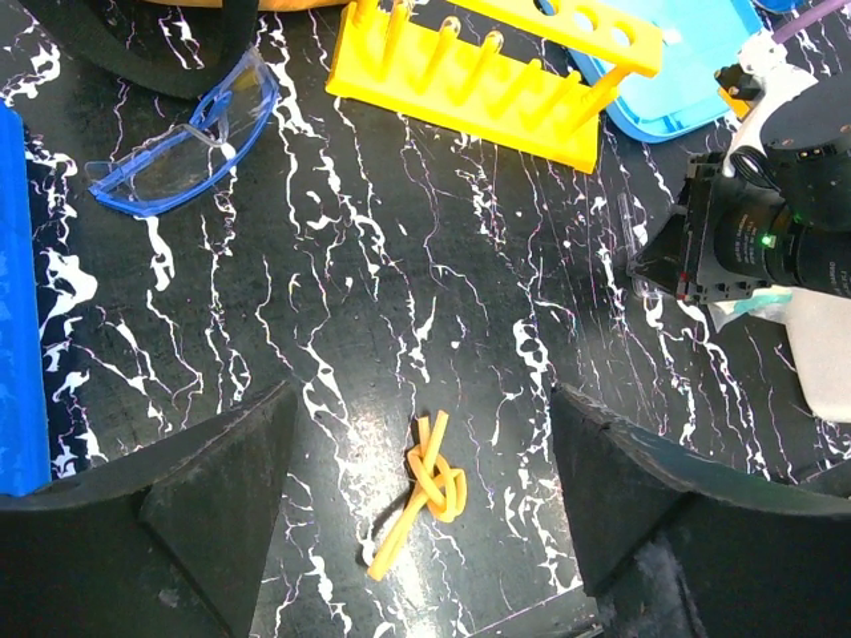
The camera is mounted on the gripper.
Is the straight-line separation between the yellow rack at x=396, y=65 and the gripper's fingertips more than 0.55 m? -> no
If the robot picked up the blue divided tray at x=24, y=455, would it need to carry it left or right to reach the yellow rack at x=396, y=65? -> right
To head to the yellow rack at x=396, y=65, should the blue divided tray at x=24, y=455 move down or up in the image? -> up
